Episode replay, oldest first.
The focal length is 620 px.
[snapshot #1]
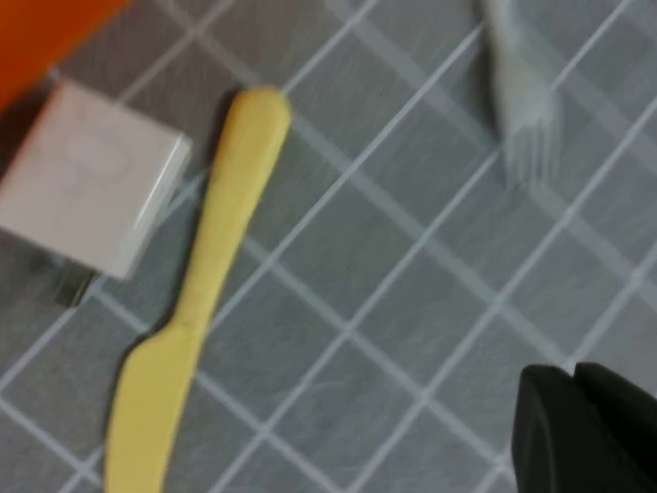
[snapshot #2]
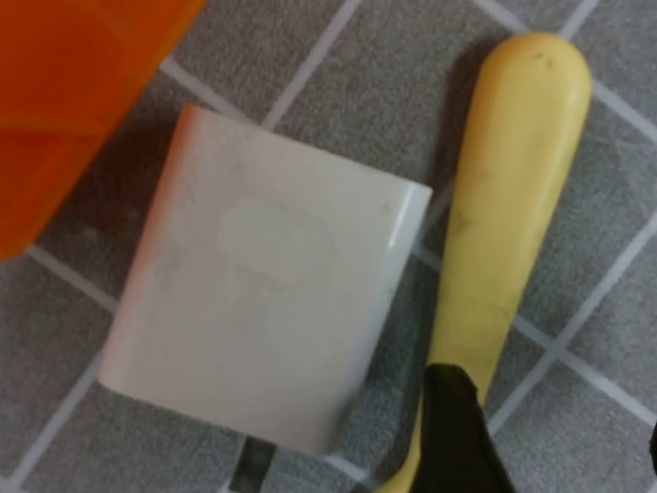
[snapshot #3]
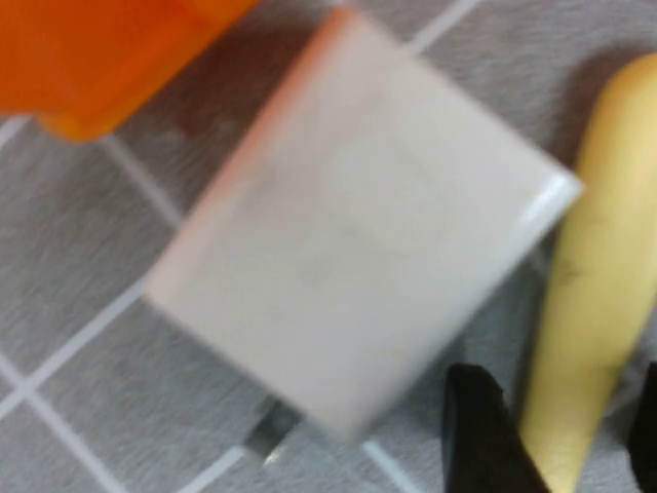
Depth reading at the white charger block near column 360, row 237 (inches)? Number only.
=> 3.6
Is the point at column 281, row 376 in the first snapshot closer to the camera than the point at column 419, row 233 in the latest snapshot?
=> no
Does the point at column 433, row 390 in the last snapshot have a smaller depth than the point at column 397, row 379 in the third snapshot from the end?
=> yes
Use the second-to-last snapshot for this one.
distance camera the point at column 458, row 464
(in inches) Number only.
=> 3.1
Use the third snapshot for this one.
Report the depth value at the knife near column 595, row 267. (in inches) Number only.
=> 4.2
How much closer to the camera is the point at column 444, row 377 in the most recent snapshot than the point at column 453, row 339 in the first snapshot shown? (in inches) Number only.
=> 5.7
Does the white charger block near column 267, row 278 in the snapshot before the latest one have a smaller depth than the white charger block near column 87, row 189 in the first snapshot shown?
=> yes
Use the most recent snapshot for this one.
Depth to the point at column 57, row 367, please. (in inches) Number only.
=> 5.0
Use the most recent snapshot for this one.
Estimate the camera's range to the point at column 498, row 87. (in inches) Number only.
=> 4.4
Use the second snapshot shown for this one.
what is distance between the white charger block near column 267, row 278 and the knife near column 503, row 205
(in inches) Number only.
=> 1.9
